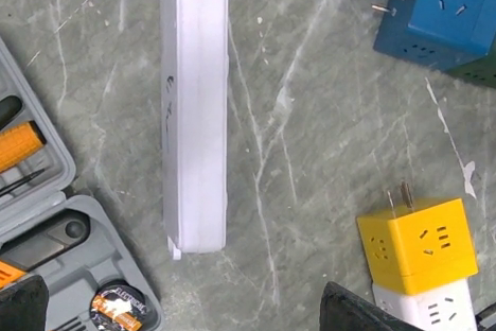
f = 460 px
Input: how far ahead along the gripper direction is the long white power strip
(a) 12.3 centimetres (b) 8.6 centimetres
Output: a
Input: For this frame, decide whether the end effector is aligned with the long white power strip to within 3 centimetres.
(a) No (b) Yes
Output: a
